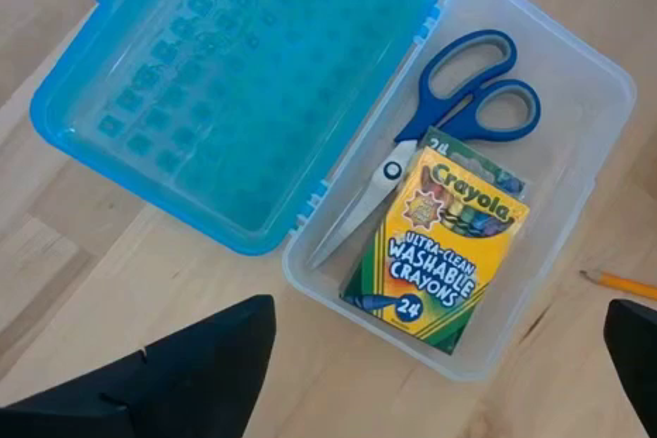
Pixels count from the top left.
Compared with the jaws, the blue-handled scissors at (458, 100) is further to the right in the image.
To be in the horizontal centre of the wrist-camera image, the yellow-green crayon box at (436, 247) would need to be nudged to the left.
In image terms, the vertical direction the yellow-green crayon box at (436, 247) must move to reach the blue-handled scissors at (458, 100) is up.
